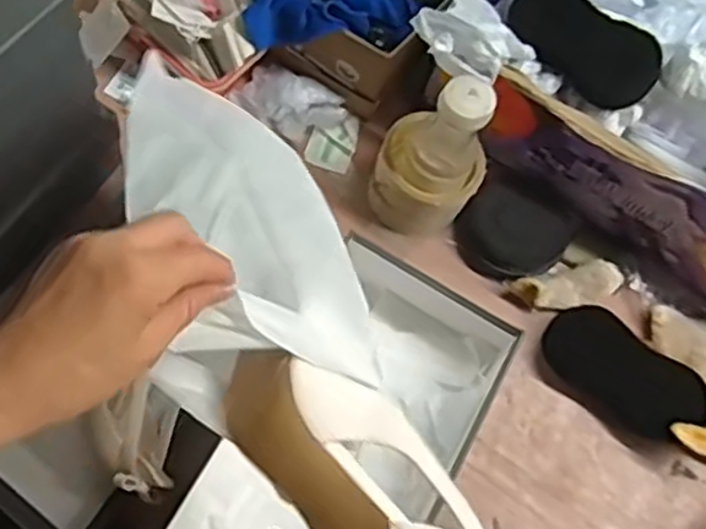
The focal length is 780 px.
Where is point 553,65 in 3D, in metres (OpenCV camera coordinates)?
(0.165, -0.170, 0.674)

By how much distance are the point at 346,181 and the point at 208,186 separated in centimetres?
29.8

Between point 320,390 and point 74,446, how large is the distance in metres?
0.301

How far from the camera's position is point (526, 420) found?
71.3 cm

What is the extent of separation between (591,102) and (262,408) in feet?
1.336

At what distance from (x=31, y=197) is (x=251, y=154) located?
0.237 metres

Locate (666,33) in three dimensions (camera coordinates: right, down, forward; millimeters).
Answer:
(261, -199, 689)

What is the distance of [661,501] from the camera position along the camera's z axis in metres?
0.713

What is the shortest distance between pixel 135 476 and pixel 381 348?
9.03 inches

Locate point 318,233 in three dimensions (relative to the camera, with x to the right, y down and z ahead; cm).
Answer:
(-2.4, -2.1, 49.1)

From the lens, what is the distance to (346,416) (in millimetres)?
427

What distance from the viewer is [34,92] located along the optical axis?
20.04 inches

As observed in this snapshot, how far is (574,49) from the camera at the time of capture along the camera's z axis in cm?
66.7

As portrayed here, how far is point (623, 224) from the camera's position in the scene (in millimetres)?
743

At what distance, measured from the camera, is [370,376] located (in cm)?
45.0

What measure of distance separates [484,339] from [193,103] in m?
0.334

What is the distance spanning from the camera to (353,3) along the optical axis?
2.242ft

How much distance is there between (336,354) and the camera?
44.1cm
